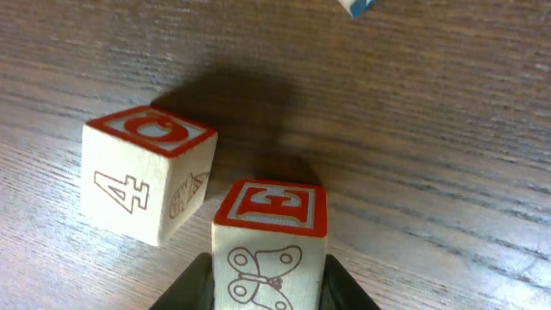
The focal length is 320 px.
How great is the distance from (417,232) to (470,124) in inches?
1.44

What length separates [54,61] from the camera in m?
0.116

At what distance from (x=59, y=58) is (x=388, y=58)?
0.117 metres

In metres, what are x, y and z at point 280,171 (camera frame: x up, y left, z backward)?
(-0.006, -0.002, -0.107)

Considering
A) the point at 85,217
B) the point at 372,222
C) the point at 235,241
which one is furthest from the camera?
the point at 85,217

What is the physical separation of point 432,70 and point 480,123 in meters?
0.020

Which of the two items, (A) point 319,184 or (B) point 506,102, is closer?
(B) point 506,102

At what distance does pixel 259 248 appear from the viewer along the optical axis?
0.265ft

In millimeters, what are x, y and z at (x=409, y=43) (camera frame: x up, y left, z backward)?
(30, -36, -85)

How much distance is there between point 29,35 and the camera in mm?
115

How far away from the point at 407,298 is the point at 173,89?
109 millimetres

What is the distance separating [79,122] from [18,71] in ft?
0.107

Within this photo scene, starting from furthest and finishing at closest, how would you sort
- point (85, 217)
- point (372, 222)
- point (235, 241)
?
point (85, 217) > point (372, 222) > point (235, 241)

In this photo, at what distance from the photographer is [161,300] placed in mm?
64

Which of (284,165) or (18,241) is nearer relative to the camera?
(284,165)

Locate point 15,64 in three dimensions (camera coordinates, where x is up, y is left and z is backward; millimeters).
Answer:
(36, 105, -122)

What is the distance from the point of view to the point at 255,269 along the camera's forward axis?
0.083m

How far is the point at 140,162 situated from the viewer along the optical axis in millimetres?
84

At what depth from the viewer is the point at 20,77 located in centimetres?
12.3

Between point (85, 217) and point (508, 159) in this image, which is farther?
point (85, 217)

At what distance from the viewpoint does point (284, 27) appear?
0.092 meters

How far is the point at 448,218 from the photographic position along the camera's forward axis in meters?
0.098

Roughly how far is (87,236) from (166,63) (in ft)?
0.309
